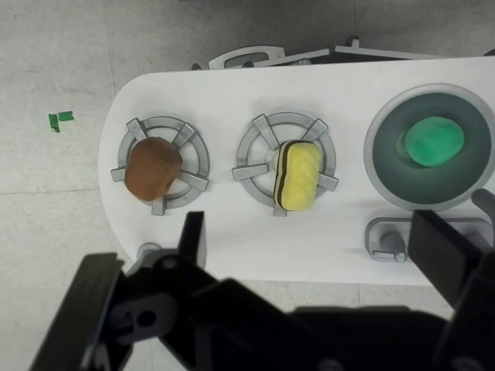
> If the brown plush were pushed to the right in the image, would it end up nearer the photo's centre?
Yes.
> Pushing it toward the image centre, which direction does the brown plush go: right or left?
Right.
